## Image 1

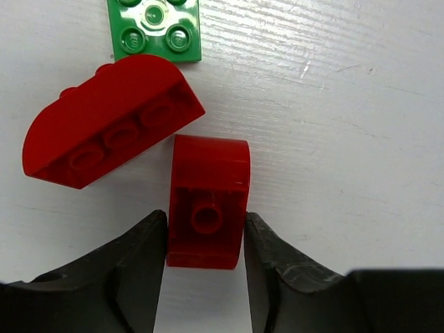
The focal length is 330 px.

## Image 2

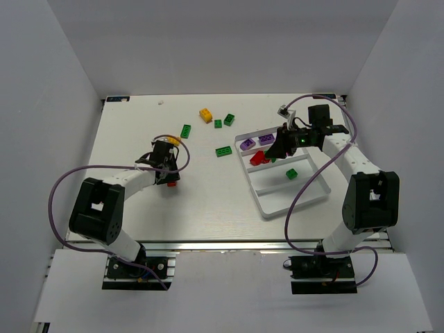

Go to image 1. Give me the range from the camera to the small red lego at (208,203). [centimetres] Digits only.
12.9
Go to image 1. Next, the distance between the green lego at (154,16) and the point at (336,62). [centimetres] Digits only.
8.0
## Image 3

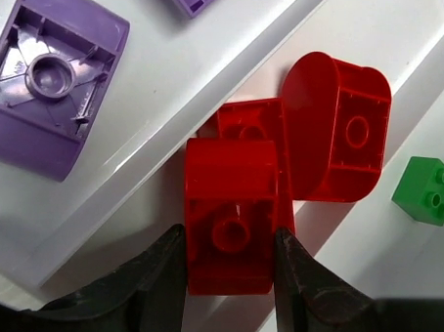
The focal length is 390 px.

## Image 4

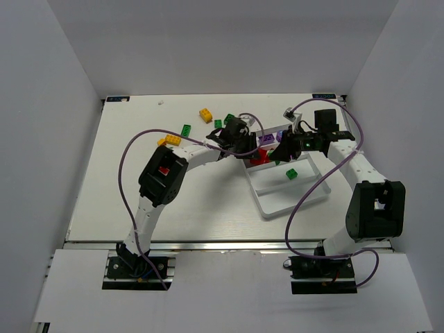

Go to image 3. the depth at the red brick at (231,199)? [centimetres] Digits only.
12.7
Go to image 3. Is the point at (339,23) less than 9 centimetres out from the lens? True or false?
False
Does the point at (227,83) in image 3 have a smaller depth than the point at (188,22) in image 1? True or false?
False
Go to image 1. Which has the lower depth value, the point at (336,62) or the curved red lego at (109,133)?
curved red lego at (109,133)
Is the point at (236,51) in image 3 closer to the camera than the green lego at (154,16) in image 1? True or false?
False
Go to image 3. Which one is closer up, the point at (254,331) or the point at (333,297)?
point at (333,297)
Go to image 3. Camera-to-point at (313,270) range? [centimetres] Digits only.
9.4
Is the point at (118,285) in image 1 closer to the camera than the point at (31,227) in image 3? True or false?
True
